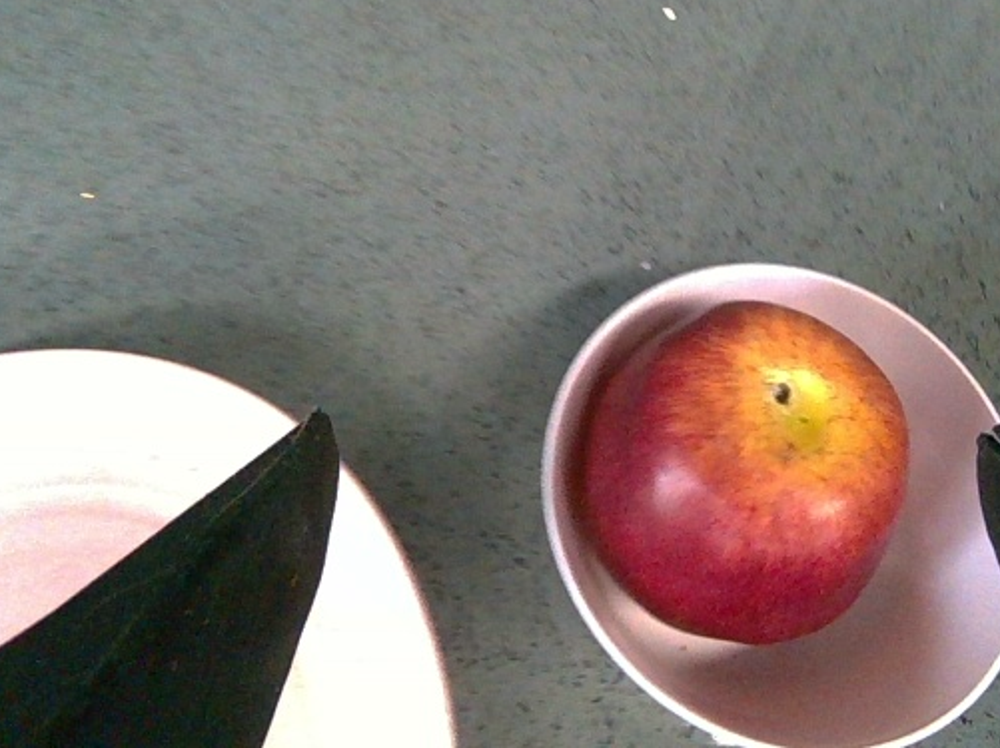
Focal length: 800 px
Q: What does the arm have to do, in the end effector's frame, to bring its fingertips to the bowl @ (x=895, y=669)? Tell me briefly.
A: Shift 66mm right, 102mm down and 37mm forward.
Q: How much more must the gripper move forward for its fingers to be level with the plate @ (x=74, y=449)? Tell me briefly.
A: Roughly 94mm.
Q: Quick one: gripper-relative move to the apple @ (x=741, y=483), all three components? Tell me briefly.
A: The move is 27mm right, 55mm down and 50mm forward.
